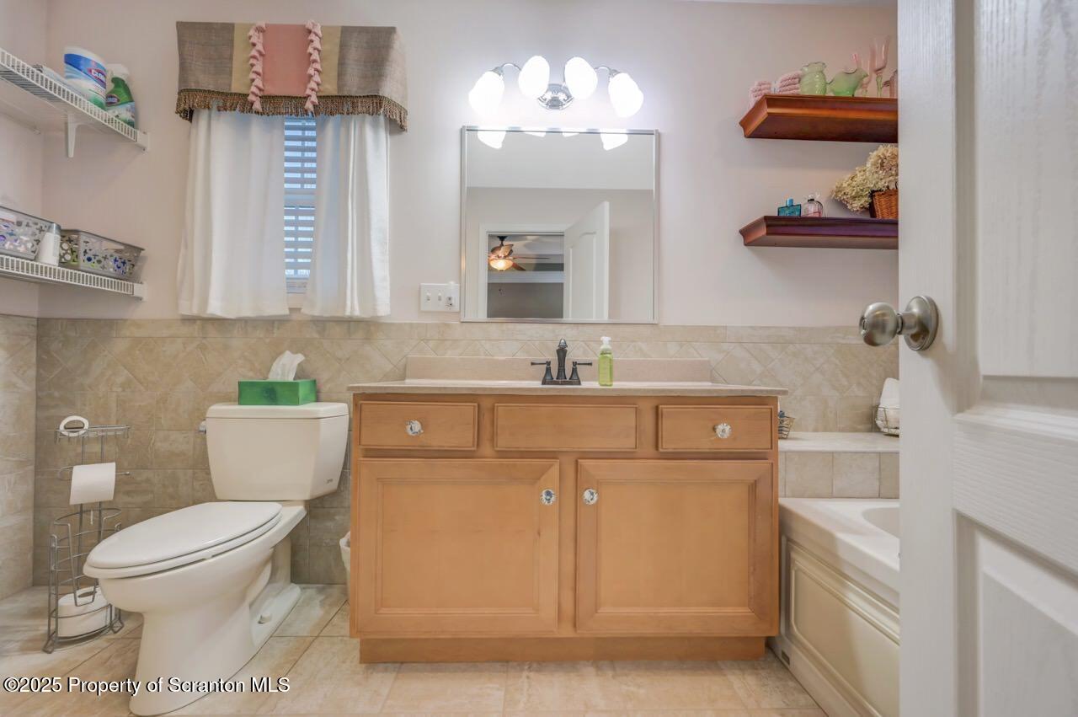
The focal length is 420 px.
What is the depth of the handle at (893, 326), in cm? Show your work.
Opposite edges: (858, 323), (939, 323)
True size ≈ 10.3 cm
Size in the image = 939 - 858 = 81 px
Distance from the camera = focal length * true size / size in the image = 420 * 10.3 / 81 = 53.4 cm
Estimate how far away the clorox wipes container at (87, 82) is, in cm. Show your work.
Opposite edges: (65, 49), (104, 109)
True size ≈ 26.9 cm
Size in the image = sqrt((104 - 65)^2 + (109 - 49)^2) = 72 px
Distance from the camera = focal length * true size / size in the image = 420 * 26.9 / 72 = 156.9 cm
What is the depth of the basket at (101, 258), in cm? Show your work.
Opposite edges: (60, 246), (139, 263)
True size ≈ 30.1 cm
Size in the image = sqrt((139 - 60)^2 + (263 - 246)^2) = 81 px
Distance from the camera = focal length * true size / size in the image = 420 * 30.1 / 81 = 156.1 cm
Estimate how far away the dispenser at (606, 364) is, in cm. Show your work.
Opposite edges: (605, 336), (605, 386)
True size ≈ 18.3 cm
Size in the image = 386 - 336 = 50 px
Distance from the camera = focal length * true size / size in the image = 420 * 18.3 / 50 = 153.7 cm
